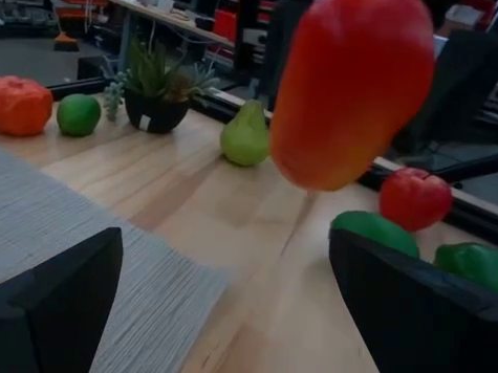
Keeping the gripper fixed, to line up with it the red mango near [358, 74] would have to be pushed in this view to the left.
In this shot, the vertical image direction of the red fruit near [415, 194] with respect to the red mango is down.
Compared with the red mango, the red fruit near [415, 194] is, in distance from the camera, farther.
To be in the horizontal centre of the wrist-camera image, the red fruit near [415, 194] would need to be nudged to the left.
